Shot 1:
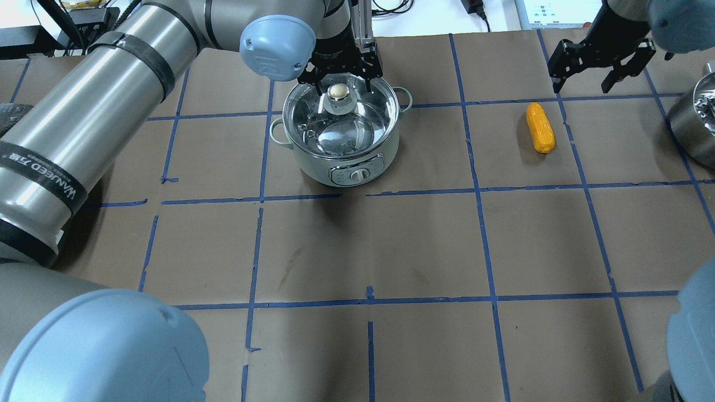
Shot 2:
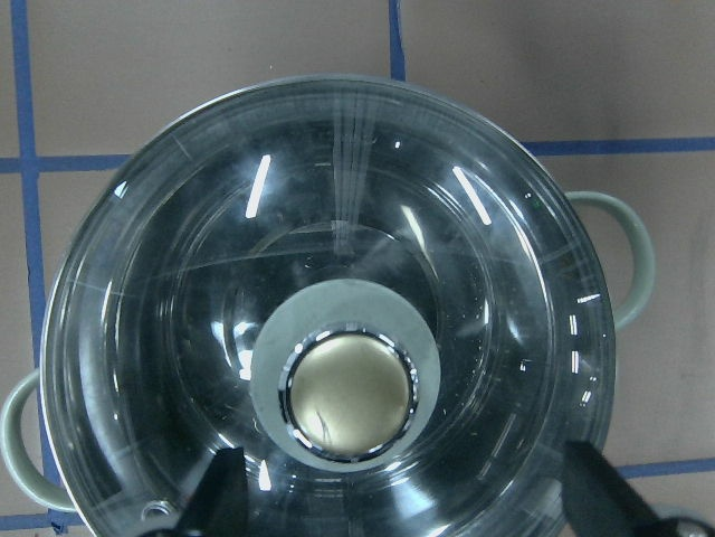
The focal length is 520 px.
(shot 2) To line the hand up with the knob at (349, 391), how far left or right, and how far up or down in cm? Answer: 1.6 to the left; 2.0 up
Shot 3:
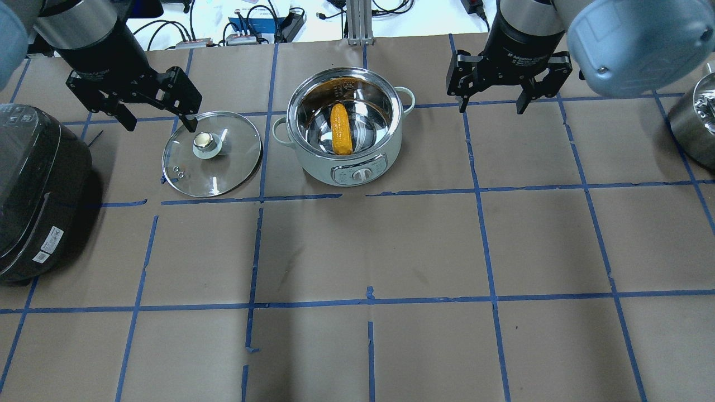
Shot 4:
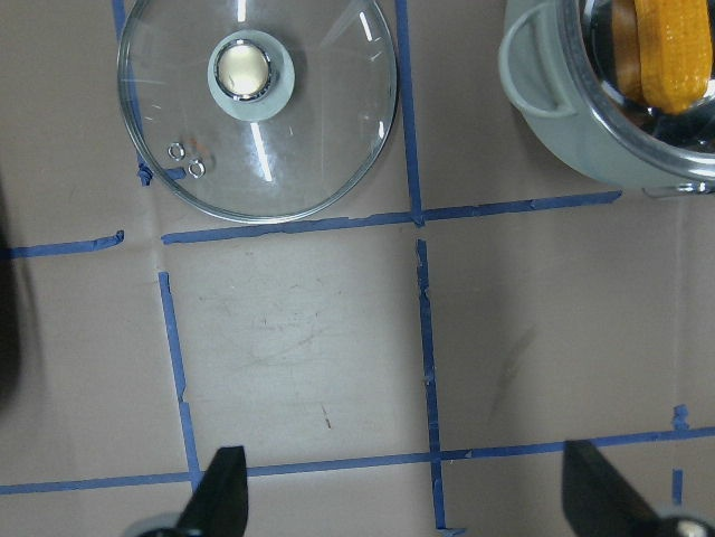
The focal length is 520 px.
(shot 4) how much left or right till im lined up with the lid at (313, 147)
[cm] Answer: 5.5 to the left
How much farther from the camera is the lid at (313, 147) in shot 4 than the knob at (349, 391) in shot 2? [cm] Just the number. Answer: 30.1
